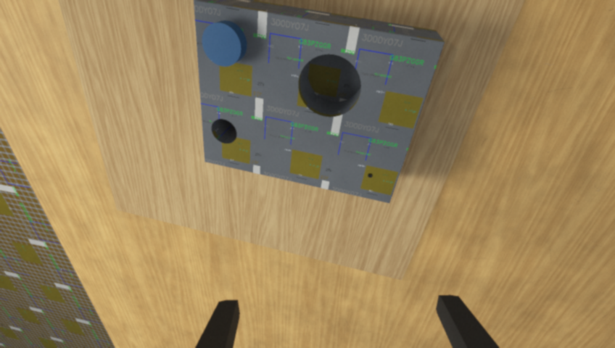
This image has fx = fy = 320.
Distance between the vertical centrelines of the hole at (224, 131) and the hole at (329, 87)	12 centimeters
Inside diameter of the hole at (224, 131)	3 centimeters
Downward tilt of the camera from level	55 deg
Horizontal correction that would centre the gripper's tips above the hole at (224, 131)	14 centimeters
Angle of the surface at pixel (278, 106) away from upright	90 deg
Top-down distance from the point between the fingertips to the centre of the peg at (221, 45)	14 centimeters
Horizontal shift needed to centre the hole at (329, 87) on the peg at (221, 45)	9 centimeters
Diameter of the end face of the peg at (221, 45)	3 centimeters
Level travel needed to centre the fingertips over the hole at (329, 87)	5 centimeters
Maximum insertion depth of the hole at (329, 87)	4 centimeters
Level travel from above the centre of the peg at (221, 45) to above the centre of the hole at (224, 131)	9 centimeters
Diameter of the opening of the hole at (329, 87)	5 centimeters
